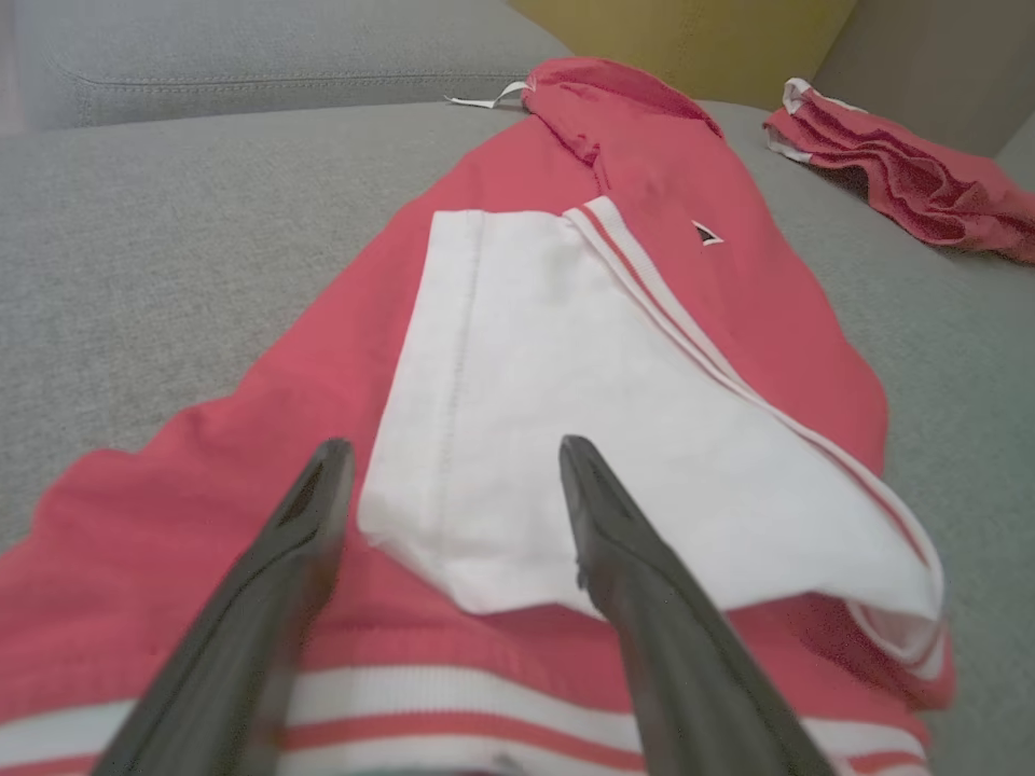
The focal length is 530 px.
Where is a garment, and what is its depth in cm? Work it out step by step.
Location: (944, 192)
Edges: (902, 226), (936, 145)
Size in pixels = √((936 − 902)² + (226 − 145)²) = 88 px
Real size ≈ 4.9 cm
Distance = focal length × real size ÷ size in pixels = 530 × 4.9 ÷ 88 = 29.5 cm
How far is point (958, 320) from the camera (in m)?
0.24
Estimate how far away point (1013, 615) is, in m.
0.14
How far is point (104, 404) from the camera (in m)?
0.14
